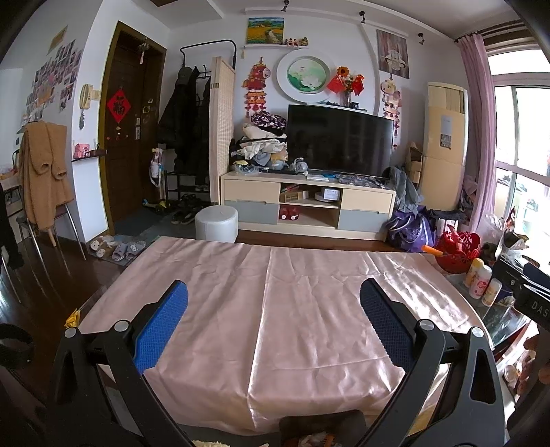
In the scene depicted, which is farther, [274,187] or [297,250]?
[274,187]

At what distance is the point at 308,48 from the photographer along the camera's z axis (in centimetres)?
165.3

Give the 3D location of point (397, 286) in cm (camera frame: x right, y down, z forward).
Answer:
(35.9, 19.2, 53.1)

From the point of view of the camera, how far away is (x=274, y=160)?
1.869m

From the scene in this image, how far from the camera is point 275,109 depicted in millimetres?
1936

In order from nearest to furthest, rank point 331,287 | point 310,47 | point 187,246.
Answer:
1. point 331,287
2. point 187,246
3. point 310,47

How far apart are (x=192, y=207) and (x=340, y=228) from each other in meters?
1.418

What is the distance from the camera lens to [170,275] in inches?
20.86

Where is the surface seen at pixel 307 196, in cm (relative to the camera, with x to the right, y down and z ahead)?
(27.6, -21.8, 184.6)

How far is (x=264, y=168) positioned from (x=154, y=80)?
1749 millimetres

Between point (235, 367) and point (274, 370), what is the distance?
2.64 inches

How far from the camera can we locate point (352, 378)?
27.9 cm

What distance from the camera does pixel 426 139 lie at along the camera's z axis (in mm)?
1601

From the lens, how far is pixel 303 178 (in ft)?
5.644

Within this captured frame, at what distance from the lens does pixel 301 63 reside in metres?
1.737

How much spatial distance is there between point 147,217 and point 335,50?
8.774 ft

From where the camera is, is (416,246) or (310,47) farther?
(310,47)

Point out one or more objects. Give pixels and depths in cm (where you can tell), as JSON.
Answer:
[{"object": "pink satin cloth", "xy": [275, 309], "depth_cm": 45.0}, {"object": "yellow scrap", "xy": [73, 317]}, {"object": "white stool", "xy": [216, 224], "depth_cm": 133.7}, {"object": "brown garment", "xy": [45, 171]}, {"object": "TV cabinet", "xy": [309, 203], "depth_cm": 176.9}]
